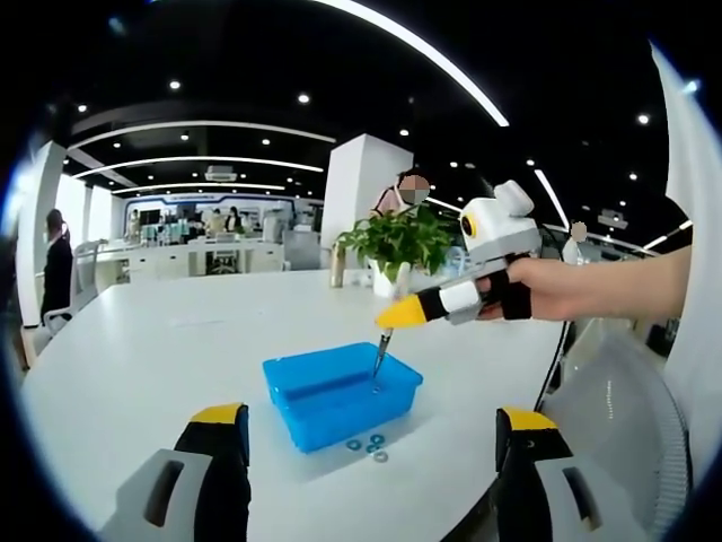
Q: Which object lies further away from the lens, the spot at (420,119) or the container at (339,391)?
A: The spot at (420,119) lies farther out.
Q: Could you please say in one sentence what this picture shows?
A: A person's hand holds a tool with a thin metal tip over a blue bin on a white table in a modern office, seen between two gripper jaws.
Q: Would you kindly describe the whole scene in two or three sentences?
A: A blue plastic bin sits on a large white table, with a few small rings lying beside it and a potted plant towards the back. A hand coming in from the right holds a white, black and yellow device whose thin metal tip reaches into the bin, while two black and yellow gripper jaws show at the bottom of the view. Behind the table is an open office with a dark ceiling, bright strip lights and several people.
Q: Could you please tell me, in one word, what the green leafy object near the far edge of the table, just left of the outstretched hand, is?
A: Plant
